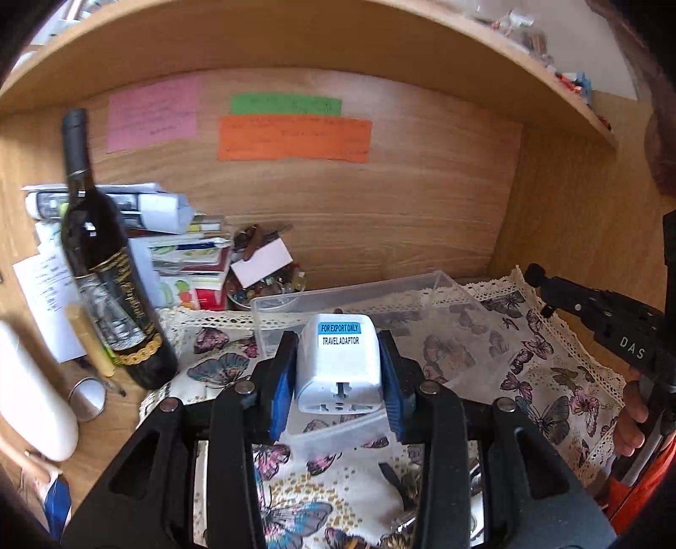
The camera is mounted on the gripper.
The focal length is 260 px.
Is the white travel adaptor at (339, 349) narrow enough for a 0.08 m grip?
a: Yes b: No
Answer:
a: Yes
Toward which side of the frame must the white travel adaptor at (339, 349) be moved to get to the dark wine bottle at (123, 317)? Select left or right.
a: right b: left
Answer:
b: left
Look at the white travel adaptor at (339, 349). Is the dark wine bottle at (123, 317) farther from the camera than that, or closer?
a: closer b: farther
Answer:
b: farther
